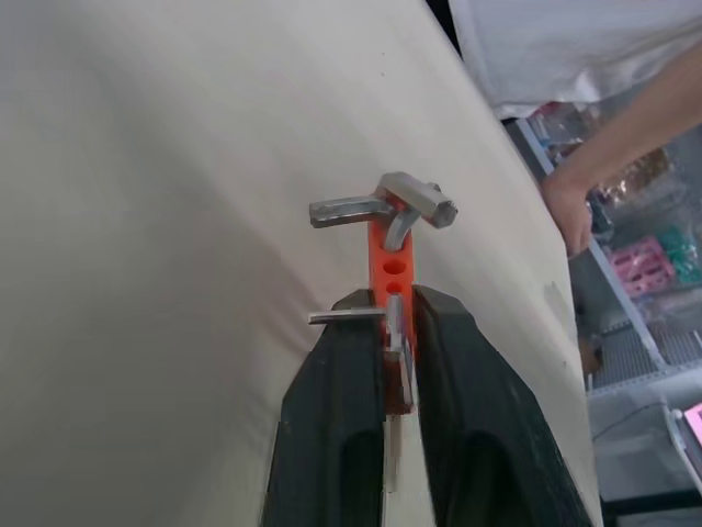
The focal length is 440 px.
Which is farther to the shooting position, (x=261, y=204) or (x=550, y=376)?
(x=550, y=376)

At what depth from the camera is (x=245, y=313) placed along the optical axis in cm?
10.7

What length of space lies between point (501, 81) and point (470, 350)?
643 millimetres

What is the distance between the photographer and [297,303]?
12.4cm

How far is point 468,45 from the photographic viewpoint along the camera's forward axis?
606 millimetres

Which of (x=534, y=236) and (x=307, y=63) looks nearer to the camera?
(x=307, y=63)

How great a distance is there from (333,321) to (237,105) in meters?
0.095

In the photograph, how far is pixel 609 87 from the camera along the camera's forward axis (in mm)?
592

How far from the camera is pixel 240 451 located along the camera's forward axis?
89mm

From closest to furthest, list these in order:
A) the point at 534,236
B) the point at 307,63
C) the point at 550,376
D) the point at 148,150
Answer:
the point at 148,150 < the point at 307,63 < the point at 550,376 < the point at 534,236

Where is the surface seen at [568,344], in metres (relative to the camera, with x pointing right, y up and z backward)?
(0.185, -0.065, -0.367)

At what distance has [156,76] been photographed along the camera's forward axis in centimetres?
12.0

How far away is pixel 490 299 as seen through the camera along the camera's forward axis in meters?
0.259

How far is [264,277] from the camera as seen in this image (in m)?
0.118

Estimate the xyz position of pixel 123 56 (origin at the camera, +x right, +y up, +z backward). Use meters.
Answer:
(-0.061, 0.057, -0.114)

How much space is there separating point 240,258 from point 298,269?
0.021 metres

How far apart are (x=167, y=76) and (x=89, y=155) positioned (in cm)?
4.3
